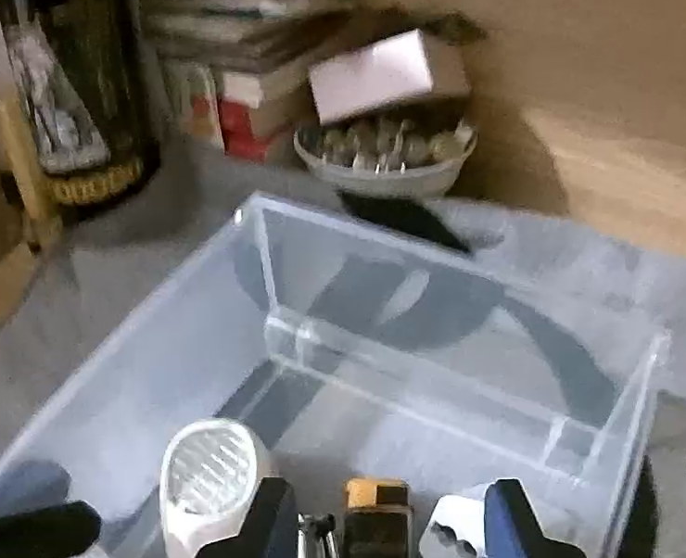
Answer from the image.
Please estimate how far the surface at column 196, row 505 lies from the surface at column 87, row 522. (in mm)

36 millimetres

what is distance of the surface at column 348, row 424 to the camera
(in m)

0.232 metres

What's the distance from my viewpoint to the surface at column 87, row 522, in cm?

14.4 centimetres

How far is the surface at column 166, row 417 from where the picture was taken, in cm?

20.9 centimetres

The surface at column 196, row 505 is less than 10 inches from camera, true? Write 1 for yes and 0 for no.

1

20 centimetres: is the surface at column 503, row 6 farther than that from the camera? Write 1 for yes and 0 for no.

1

